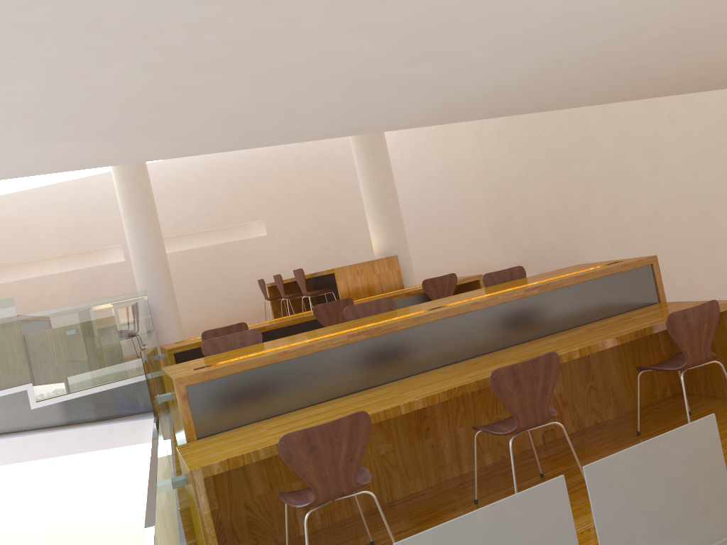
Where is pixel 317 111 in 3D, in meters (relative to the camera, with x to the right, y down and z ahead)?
(-0.08, -0.29, 1.14)

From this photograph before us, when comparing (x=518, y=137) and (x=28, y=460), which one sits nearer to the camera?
(x=28, y=460)

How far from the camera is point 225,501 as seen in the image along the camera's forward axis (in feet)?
9.93

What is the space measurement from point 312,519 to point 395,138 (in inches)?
313

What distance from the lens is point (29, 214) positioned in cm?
894

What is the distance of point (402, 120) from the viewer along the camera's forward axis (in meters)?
1.37

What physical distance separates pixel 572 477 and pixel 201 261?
300 inches

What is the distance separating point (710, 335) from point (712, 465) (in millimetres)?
1899

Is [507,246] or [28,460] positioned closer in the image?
[28,460]

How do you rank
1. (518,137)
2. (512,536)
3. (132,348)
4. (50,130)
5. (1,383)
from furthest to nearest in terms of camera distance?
(518,137)
(132,348)
(1,383)
(512,536)
(50,130)

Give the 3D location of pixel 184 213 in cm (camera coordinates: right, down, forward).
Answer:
(-276, -91, 974)

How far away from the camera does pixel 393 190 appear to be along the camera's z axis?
755 cm

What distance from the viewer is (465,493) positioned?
3.24 metres

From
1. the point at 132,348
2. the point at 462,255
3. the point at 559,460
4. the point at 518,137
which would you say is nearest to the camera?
the point at 559,460

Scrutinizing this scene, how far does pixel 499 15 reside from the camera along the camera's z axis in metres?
0.85

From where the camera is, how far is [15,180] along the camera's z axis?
9010mm

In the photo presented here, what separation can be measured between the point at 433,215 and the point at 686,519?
8.18 metres

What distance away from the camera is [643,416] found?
12.6 feet

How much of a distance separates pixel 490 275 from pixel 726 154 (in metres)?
2.27

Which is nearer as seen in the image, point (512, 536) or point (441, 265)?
point (512, 536)

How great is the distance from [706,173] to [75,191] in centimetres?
808

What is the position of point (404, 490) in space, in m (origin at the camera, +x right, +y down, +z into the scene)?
(0.22, 1.17, 3.38)

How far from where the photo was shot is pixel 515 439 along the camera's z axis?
144 inches
